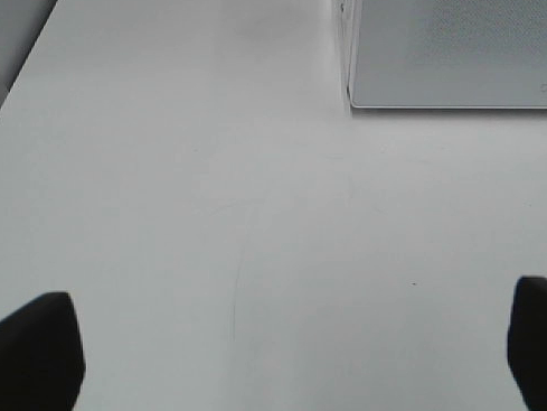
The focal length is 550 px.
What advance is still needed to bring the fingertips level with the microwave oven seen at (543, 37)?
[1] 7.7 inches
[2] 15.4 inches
[2]
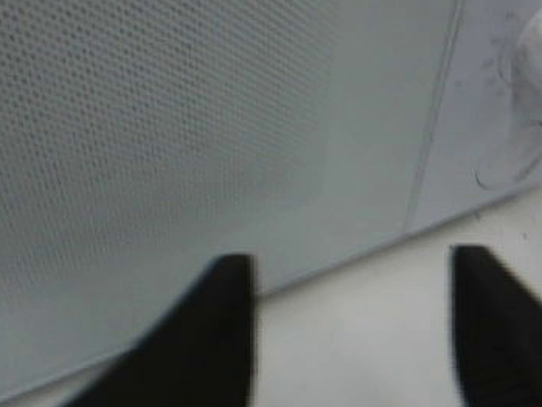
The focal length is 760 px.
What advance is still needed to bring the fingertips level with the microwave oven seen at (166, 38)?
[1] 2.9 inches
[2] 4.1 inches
[1]
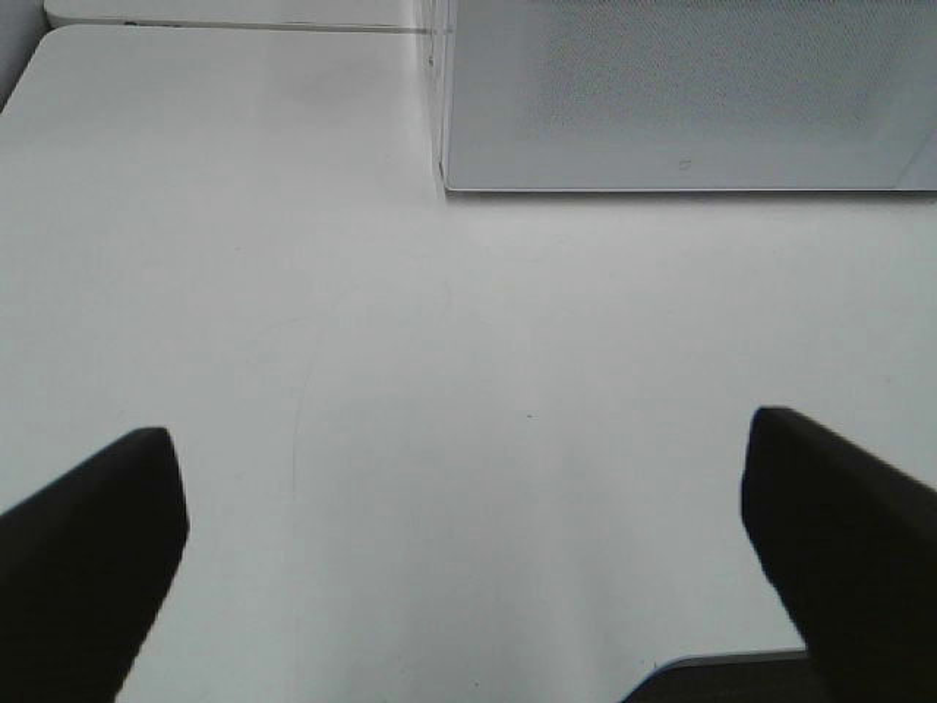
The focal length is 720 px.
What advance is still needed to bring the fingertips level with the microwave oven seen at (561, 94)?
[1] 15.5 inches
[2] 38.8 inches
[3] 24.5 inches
[1]
